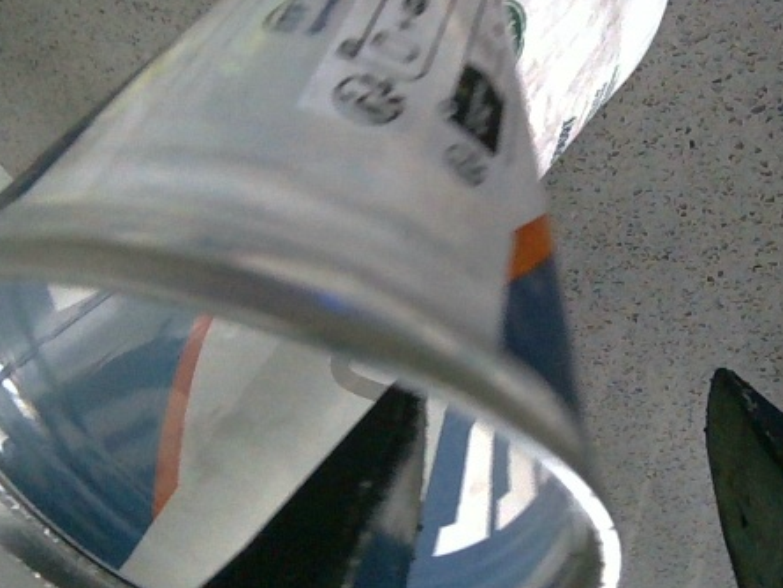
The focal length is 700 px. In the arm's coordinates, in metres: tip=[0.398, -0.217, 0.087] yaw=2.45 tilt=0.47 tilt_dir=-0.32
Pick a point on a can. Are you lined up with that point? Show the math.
Can: pixel (324, 111)
Spot straight below the gripper: (751, 20)
Gap right in the image ≈ -0.026 m
Gap up in the image ≈ 0.045 m (as if seen from straight overhead; perspective puts the point's pixel below the landing spot)
Image right, in the arm's axes = (cos(yaw), sin(yaw)) = (cos(2.45), sin(2.45)) = (-0.770, 0.638)
Image up, in the arm's axes = (-sin(yaw), cos(yaw)) = (-0.638, -0.770)
Move = gap right × image right + gap up × image up = -0.026 × (-0.770, 0.638) + 0.045 × (-0.638, -0.770) = (-0.009, -0.051) m
New position = tip + move = (0.398, -0.217) + (-0.009, -0.051) = (0.389, -0.268) m
Distance to move = √((-0.009)² + (-0.051)²) = 0.052 m
Lined up (within 0.02 m)? 0.052 ≥ 0.02, so no
